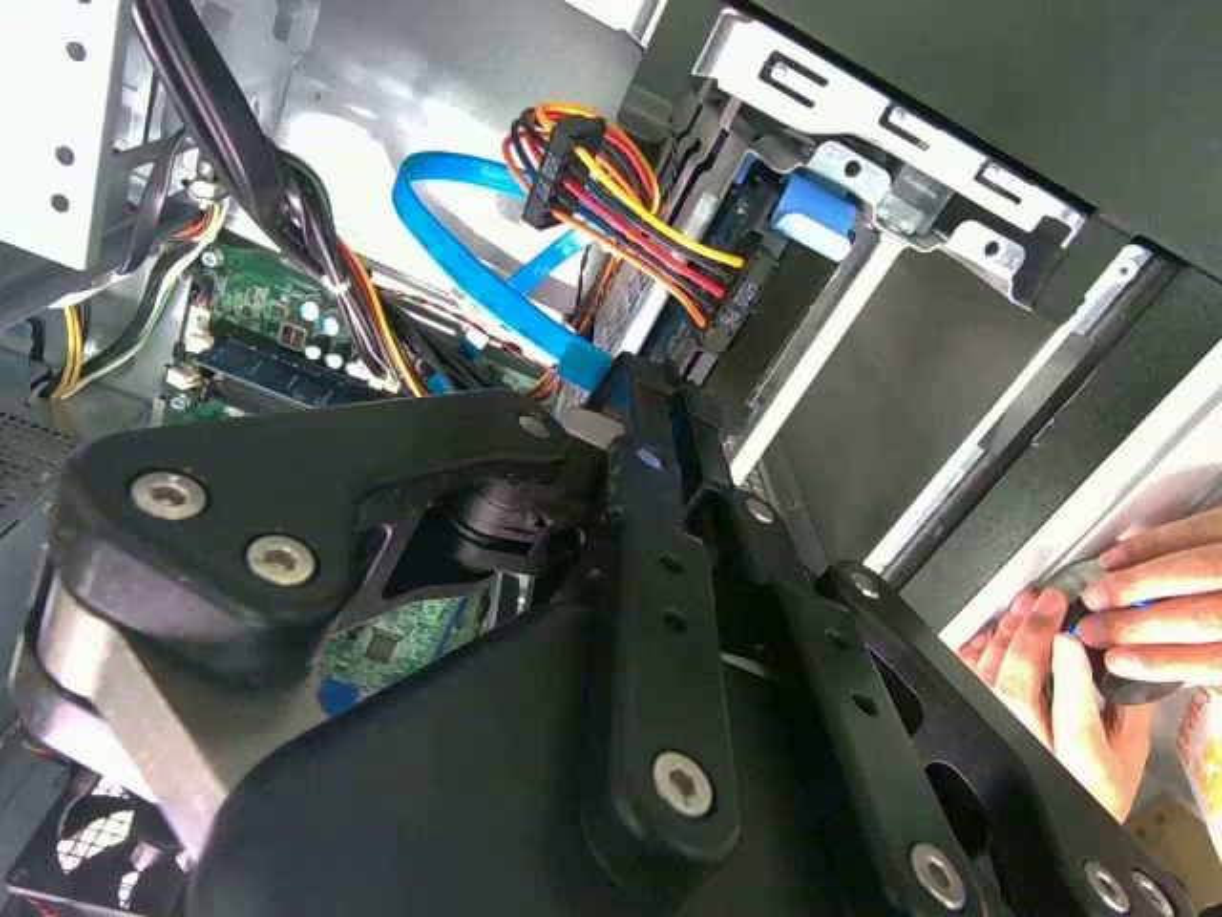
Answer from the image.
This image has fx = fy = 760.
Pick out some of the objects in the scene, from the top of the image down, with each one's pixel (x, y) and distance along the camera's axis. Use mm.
1. black cable bundle: [277, 190]; 203 mm
2. multicolored wire bundle: [611, 195]; 161 mm
3. black cable bundle: [155, 195]; 223 mm
4. multicolored wire bundle: [338, 268]; 245 mm
5. green circuit board: [252, 291]; 310 mm
6. black cable bundle: [443, 354]; 271 mm
7. multicolored wire bundle: [79, 369]; 309 mm
8. green circuit board: [514, 379]; 285 mm
9. green circuit board: [180, 407]; 335 mm
10. green circuit board: [373, 656]; 414 mm
11. black computer fan: [102, 849]; 318 mm

